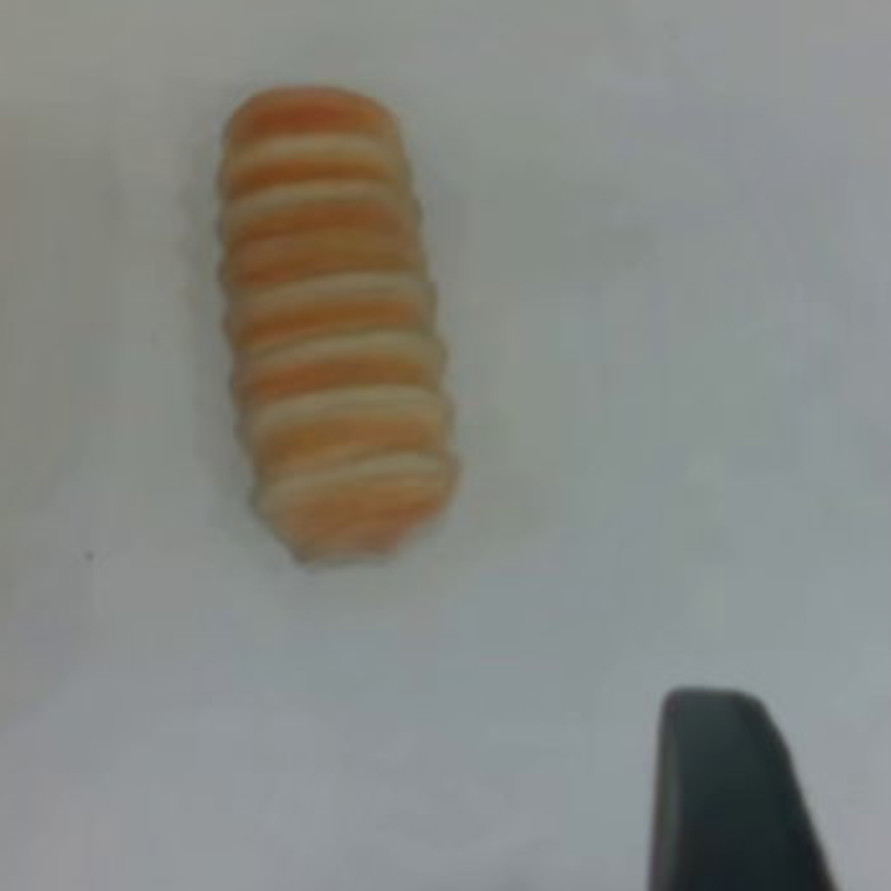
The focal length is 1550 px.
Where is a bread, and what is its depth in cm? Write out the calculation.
Location: (331, 303)
Edges: (303, 88), (361, 551)
Size in pixels = √((361 - 303)² + (551 - 88)²) = 467 px
Physical size ≈ 14.1 cm
Distance from the camera = focal length · physical size / size in pixels = 1550 · 14.1 / 467 = 46.8 cm
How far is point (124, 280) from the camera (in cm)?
48.5
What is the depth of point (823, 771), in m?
0.454
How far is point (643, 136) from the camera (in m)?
0.516
